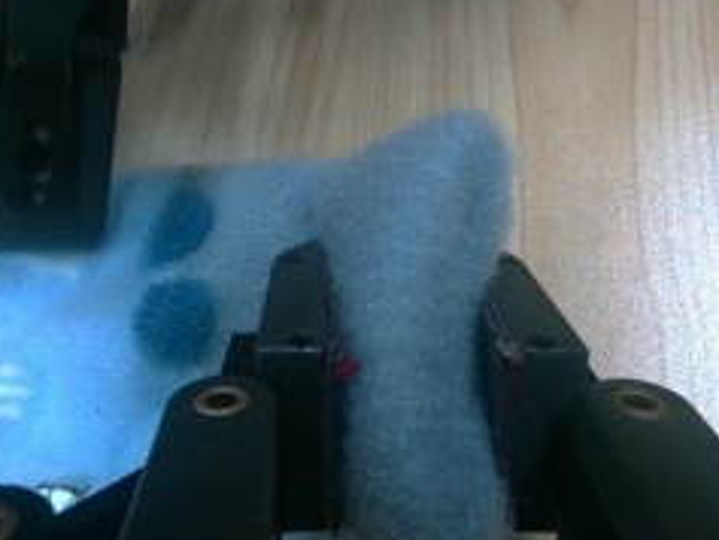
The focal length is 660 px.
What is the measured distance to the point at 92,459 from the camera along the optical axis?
3.66 inches

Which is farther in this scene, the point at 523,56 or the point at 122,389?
the point at 523,56

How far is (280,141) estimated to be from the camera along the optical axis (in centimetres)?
13.7

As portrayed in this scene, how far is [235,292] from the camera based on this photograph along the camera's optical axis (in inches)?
3.90

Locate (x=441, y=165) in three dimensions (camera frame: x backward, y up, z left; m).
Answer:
(-0.092, 0.014, -0.011)

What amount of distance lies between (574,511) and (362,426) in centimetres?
2.4

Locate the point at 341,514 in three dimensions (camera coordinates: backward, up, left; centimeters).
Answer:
(-7.8, -2.9, 0.2)

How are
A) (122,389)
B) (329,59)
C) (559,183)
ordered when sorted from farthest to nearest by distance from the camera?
(329,59), (559,183), (122,389)

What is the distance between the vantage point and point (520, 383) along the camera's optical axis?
7.2cm

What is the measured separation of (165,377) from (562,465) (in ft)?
0.18

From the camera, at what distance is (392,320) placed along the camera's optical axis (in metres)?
0.08

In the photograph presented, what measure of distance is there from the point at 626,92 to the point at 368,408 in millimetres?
84

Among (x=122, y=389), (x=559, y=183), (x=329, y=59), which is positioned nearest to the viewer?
(x=122, y=389)

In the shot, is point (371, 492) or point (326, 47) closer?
point (371, 492)

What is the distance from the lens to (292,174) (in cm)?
12.3

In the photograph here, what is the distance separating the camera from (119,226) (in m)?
0.11

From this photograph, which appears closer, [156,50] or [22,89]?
[22,89]

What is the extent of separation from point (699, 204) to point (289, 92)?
0.08 metres

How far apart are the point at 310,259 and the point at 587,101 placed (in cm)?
6.6

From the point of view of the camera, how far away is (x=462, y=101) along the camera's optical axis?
13.2 centimetres

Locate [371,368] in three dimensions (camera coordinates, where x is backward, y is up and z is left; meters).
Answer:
(-0.080, -0.012, -0.001)

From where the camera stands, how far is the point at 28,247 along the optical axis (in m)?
0.10

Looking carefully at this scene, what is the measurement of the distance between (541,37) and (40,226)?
0.10 meters
